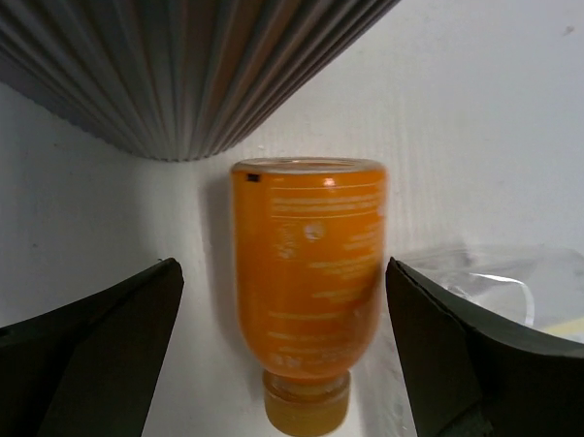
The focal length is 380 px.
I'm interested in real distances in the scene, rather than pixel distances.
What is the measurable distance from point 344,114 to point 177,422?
0.585 ft

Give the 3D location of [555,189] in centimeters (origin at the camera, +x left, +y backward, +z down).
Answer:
(-17.7, -24.9, -2.0)

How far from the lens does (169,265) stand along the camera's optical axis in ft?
0.45

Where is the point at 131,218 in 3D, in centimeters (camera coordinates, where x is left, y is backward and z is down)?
(7.4, -17.7, 0.0)

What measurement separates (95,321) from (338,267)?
0.07 m

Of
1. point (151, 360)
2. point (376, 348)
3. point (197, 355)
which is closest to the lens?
point (151, 360)

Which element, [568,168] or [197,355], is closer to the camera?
[197,355]

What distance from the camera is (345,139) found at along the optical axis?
0.21 metres

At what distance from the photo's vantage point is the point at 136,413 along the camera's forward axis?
0.11m

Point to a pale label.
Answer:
(511,288)

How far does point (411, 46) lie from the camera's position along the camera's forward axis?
0.730 ft

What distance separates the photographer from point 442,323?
0.297ft

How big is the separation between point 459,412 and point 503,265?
0.601 ft

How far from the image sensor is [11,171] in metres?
0.16

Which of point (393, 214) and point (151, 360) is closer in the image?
point (151, 360)

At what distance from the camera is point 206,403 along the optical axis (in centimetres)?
18.3

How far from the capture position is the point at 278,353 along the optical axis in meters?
0.13

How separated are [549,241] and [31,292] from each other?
29.6 cm
